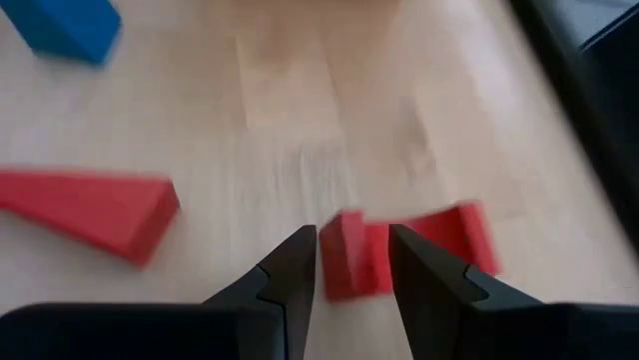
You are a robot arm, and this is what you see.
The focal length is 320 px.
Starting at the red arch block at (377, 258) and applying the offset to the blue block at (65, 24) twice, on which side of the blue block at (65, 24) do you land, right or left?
Left
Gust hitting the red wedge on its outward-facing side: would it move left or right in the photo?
Right
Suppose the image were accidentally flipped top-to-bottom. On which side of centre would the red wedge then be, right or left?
Left
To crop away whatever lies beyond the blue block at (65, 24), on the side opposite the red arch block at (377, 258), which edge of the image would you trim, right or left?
Left
